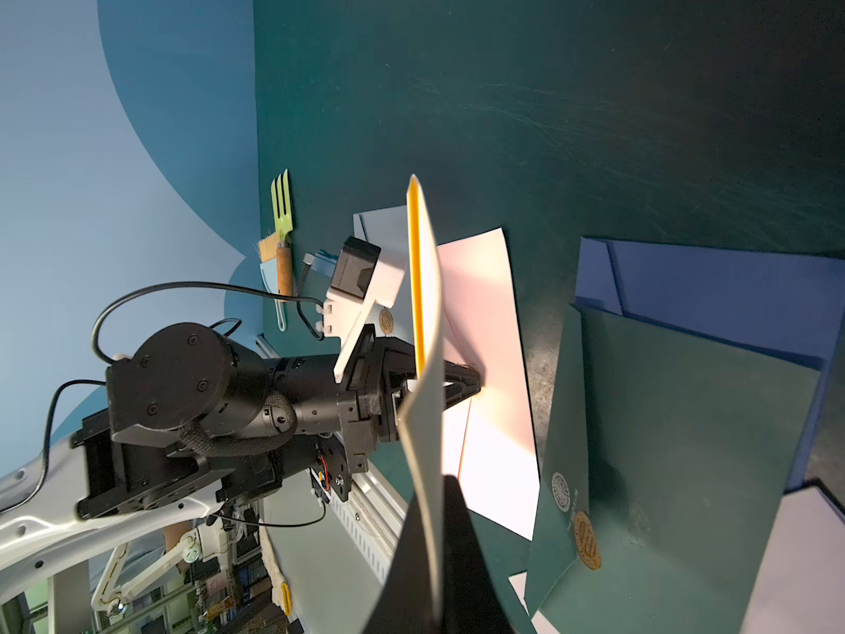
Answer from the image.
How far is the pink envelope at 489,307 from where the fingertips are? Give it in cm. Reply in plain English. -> My estimate: 19 cm.
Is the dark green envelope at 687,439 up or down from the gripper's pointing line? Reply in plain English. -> Move down.
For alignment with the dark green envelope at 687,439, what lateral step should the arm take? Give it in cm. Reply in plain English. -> Best guess: 13 cm right.
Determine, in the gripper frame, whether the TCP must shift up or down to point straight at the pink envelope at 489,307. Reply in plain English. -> Move down.
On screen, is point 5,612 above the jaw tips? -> No.
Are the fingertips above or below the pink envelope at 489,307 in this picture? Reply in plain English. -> In the picture, the fingertips are below the pink envelope at 489,307.
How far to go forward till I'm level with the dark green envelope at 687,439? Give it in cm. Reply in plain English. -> 7 cm forward.
